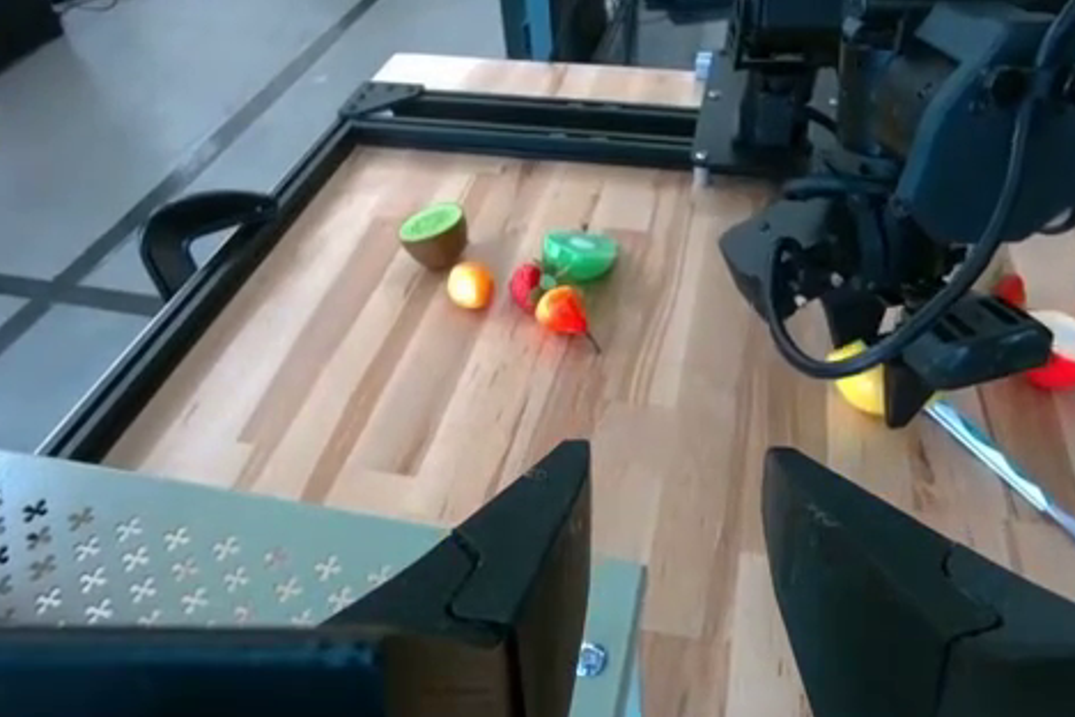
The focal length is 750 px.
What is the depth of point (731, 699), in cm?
32.5
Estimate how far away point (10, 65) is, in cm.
292.6
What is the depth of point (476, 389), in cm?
45.7
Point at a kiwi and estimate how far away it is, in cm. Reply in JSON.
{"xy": [432, 230], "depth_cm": 51.7}
